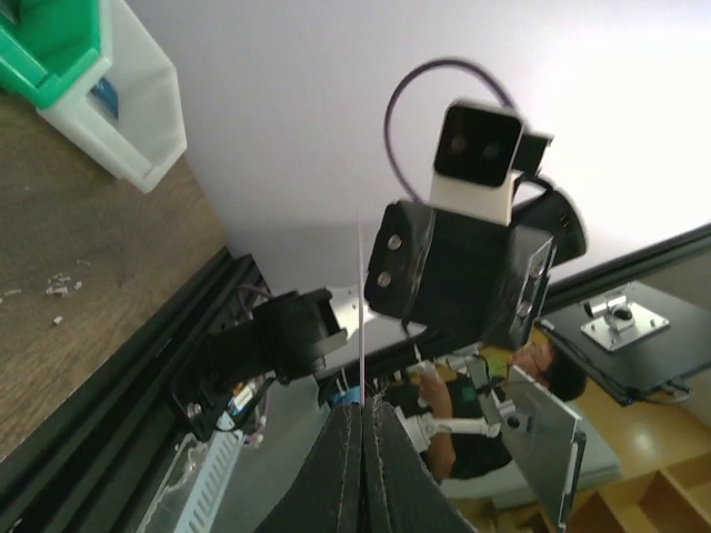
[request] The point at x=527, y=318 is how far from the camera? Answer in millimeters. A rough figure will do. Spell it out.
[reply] two hundred thirty-nine millimetres
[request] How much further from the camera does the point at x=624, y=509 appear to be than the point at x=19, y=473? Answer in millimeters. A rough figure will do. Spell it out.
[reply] two thousand eight hundred four millimetres
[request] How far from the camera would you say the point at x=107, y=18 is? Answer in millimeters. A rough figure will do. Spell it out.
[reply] four hundred millimetres
